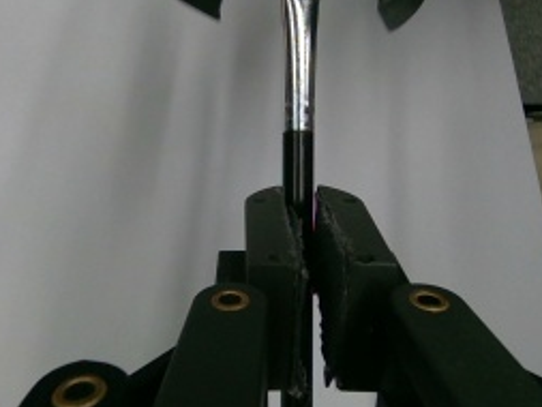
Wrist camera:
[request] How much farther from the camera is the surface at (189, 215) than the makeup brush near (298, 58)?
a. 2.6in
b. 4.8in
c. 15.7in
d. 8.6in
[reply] b
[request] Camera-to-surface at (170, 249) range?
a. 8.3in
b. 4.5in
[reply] a
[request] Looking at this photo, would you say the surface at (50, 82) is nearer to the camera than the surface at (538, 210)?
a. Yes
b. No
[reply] b
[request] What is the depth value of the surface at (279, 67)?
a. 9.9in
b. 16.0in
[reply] a
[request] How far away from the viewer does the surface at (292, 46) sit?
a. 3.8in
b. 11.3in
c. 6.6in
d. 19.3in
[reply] a
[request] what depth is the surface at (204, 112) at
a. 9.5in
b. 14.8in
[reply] a
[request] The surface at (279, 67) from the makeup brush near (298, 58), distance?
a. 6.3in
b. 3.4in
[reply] a
